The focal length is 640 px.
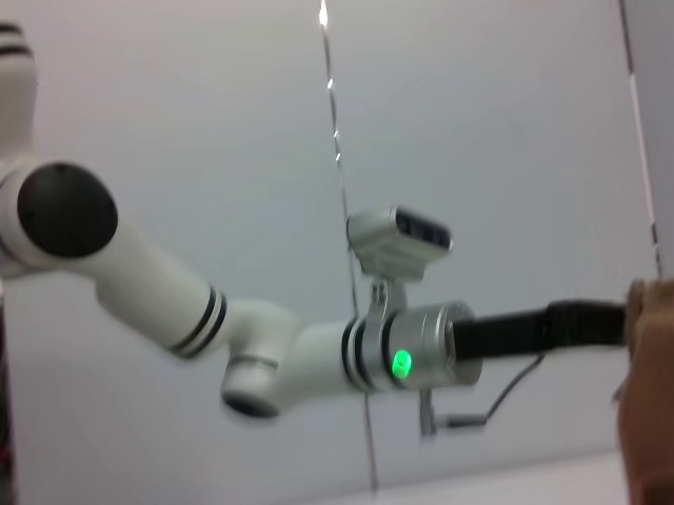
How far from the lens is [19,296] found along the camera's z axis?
0.75 meters

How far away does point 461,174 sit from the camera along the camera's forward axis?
2.777 feet

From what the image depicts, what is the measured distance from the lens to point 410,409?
32.21 inches

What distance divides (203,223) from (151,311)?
359 millimetres

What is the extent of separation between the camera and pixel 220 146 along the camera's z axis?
2.645ft

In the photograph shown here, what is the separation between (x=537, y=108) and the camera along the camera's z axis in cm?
86.6

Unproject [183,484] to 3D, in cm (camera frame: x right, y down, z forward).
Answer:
(-19.0, 27.3, 76.1)

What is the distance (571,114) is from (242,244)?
0.48m

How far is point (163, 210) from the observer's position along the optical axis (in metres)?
0.79

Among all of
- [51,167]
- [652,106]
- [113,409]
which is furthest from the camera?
[652,106]

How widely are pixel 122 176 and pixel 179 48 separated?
6.95 inches

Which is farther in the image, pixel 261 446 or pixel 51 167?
pixel 261 446

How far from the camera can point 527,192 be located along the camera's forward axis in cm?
85.6

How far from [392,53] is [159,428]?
0.56 meters

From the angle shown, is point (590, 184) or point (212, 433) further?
point (590, 184)

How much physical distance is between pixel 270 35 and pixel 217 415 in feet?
1.59

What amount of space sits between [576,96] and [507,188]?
163mm

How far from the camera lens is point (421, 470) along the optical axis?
814 mm

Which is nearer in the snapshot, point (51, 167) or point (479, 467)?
point (51, 167)

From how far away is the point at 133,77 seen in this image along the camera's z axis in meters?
0.80

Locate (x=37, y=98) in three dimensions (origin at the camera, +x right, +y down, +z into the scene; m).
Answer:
(-0.370, -0.188, 0.776)

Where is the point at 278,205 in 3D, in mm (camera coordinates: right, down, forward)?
(-84, -62, 811)

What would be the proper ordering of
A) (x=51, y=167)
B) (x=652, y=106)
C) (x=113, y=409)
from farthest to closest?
(x=652, y=106) > (x=113, y=409) > (x=51, y=167)
